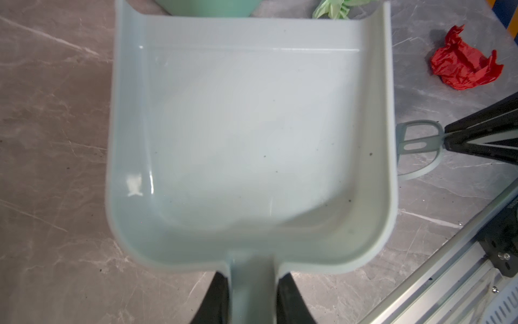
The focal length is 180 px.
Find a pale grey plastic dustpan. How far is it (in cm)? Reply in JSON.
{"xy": [252, 180], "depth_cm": 9.8}
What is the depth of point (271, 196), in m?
0.098
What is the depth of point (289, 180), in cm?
9.9
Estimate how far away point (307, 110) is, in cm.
10.0
